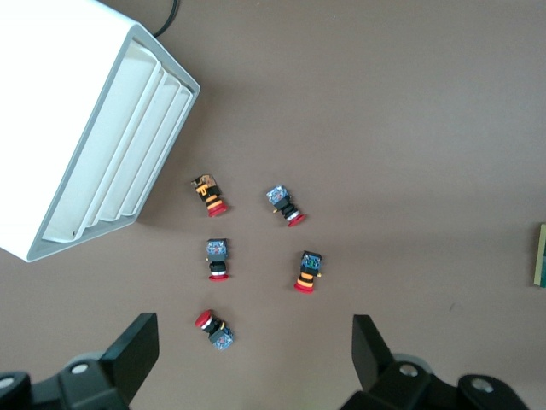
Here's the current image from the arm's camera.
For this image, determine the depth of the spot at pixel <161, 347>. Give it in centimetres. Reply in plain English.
The range from the camera to the spot at pixel <161, 347> is 66.8 centimetres.

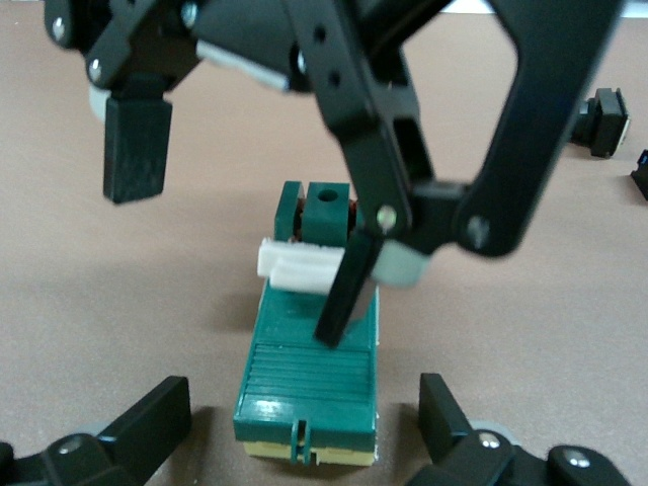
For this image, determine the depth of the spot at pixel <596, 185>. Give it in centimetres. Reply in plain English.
The range from the camera to the spot at pixel <596, 185> is 26.0 centimetres.

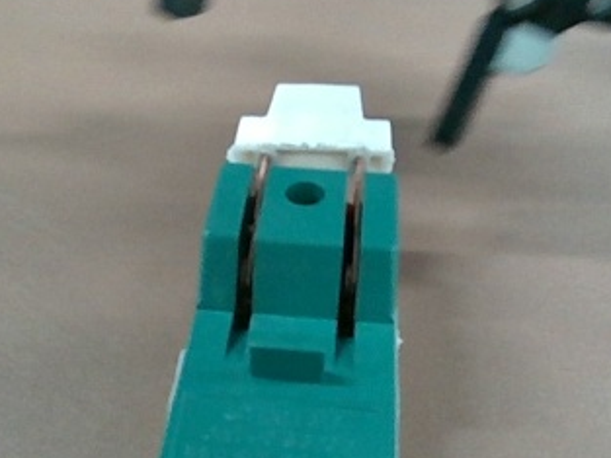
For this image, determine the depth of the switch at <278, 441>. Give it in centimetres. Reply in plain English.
The range from the camera to the switch at <278, 441> is 13.4 centimetres.

